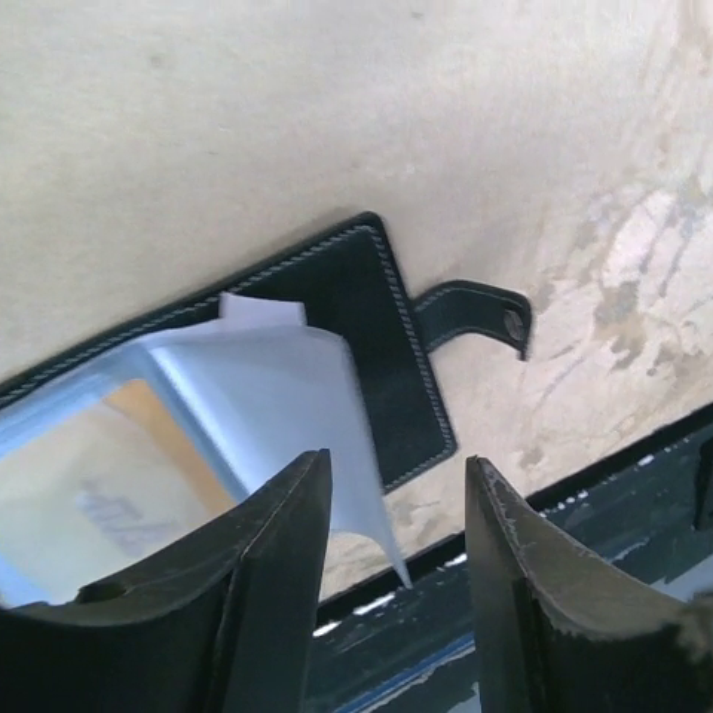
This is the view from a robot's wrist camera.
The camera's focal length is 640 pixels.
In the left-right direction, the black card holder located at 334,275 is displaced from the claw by 1.9 centimetres to the left.
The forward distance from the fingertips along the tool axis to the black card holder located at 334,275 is 6.0 centimetres.
